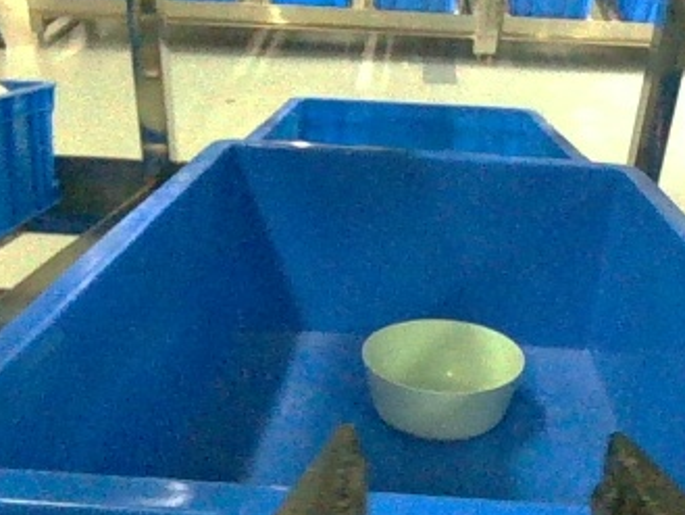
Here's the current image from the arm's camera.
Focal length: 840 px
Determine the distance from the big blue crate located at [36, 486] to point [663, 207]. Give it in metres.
It's about 0.460 m.

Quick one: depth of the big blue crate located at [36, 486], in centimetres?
25.6 cm or so.

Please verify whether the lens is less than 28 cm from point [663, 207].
No.

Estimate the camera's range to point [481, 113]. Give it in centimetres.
Point [481, 113] sits about 106.2 cm away.

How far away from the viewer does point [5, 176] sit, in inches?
Approximately 38.7 in.

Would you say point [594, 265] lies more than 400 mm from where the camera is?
Yes.

